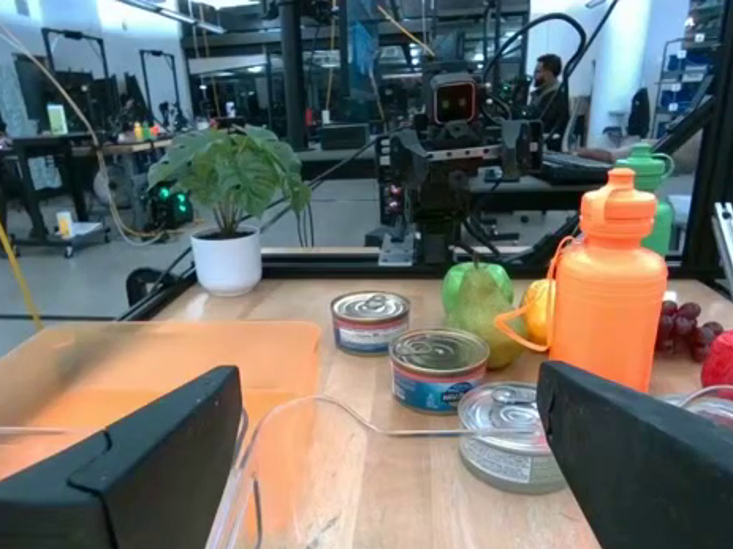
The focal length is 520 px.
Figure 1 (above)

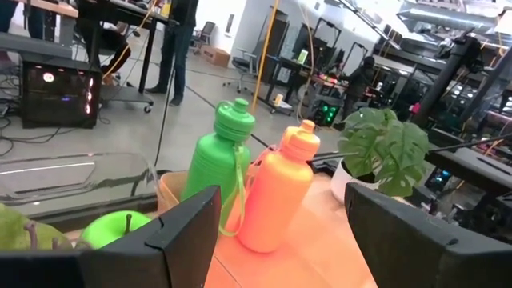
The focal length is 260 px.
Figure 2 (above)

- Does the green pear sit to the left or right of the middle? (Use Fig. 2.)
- left
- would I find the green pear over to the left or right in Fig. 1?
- right
